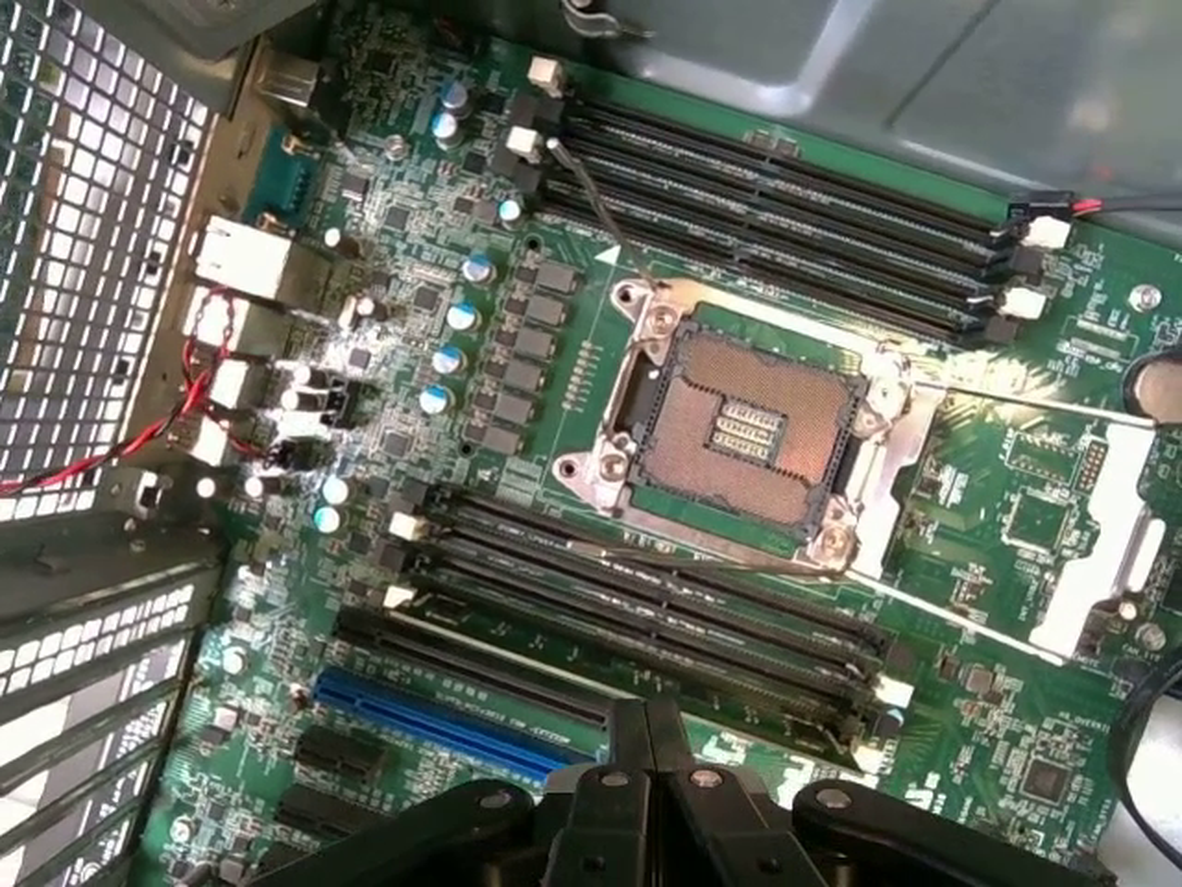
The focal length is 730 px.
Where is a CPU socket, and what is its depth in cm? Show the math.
Location: (795, 444)
Opposite edges: (614, 389), (894, 478)
Apparent span = sqrt((894 - 614)^2 + (478 - 389)^2) = 294 px
Physical span ≈ 8.6 cm
Depth = focal length * physical span / apparent span = 730 * 8.6 / 294 = 21.4 cm
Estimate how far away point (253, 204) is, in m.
0.217
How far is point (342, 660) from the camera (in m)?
0.232
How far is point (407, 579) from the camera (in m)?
0.225
